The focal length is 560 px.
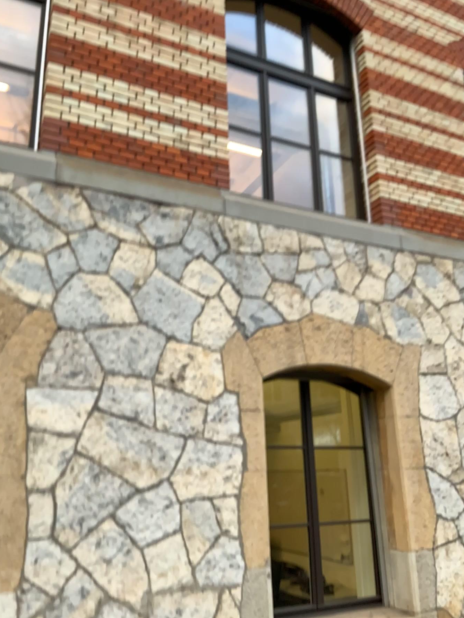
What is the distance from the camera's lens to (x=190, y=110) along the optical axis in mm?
4896

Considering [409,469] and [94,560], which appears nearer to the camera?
[94,560]

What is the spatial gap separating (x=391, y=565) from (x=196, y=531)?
1914mm

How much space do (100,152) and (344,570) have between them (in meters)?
4.04

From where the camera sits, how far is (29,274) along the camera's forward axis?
378 cm

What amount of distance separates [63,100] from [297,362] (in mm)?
2829

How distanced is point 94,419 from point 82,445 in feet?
0.61

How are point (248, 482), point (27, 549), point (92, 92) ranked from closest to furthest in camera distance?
point (27, 549) → point (248, 482) → point (92, 92)

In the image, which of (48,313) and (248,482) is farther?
(248,482)

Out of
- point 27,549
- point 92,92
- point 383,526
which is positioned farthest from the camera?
point 383,526

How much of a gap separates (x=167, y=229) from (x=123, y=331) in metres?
0.90

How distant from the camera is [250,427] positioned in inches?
165

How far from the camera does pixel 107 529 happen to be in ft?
11.7

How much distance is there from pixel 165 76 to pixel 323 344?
2704mm

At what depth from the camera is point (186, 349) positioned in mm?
4157

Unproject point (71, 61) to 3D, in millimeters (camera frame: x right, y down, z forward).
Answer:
(-1305, -2015, 4525)

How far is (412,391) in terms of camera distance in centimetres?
494

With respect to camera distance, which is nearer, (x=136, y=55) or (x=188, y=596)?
(x=188, y=596)

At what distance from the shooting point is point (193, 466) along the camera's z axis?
3937mm

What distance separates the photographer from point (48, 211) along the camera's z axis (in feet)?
12.9

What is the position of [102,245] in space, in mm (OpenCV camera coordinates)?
(-945, -463, 4070)

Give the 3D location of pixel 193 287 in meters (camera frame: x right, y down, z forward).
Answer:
(-0.30, -0.17, 4.33)

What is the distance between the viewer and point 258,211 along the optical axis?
482cm
